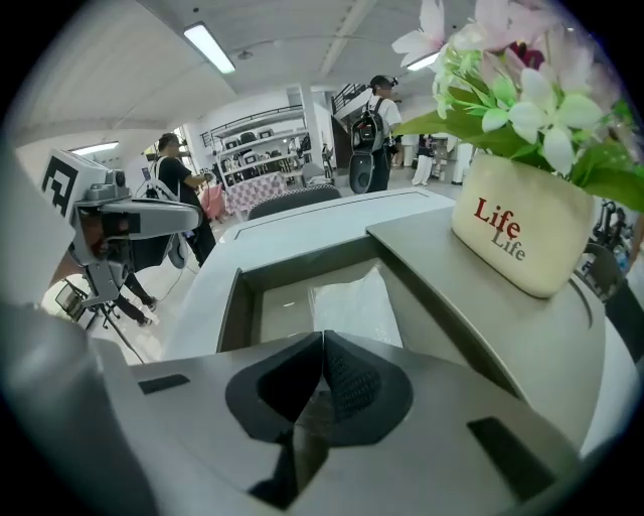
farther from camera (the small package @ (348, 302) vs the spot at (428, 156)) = spot at (428, 156)
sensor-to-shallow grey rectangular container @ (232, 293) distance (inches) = 4.8
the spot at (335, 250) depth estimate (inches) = 6.5
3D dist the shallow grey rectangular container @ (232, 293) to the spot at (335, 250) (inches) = 4.3
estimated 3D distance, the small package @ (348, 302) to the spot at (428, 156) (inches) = 171.3
